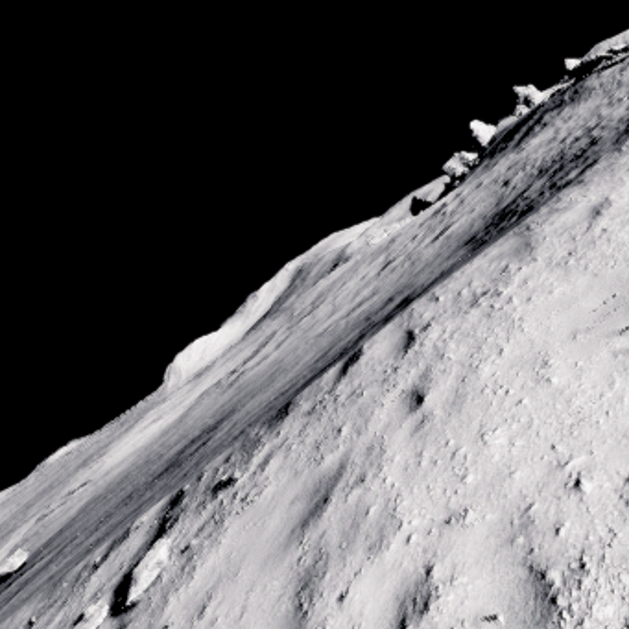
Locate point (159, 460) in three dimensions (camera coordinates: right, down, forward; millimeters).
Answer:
(-3683, 3611, 15955)

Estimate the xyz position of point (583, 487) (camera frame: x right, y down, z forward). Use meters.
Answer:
(1.96, 1.26, 4.05)

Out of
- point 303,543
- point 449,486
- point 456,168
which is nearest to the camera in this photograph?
point 449,486

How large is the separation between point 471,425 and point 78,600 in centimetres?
597

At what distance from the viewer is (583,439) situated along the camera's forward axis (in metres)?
4.41

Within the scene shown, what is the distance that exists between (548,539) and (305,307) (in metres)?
24.1

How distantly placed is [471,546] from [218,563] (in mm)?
3288

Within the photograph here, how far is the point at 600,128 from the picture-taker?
55.1 feet

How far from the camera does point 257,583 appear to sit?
589cm

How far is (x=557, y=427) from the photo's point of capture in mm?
4697

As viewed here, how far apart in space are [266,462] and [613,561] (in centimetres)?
491

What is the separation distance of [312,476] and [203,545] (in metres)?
1.58

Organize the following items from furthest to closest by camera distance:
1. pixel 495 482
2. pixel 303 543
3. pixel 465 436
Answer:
pixel 303 543 → pixel 465 436 → pixel 495 482

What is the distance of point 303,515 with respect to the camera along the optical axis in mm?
6219

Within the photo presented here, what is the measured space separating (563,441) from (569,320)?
5.85 ft

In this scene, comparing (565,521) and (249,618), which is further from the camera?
(249,618)

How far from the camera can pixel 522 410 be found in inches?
202

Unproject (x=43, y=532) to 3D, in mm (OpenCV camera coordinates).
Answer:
(-7381, 6096, 18734)

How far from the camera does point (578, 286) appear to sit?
248 inches

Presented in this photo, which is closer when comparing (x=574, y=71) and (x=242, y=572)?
(x=242, y=572)

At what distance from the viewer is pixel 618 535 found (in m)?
3.59

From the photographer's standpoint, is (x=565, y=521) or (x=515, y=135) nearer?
(x=565, y=521)

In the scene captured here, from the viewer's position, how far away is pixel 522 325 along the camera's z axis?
6.28 metres
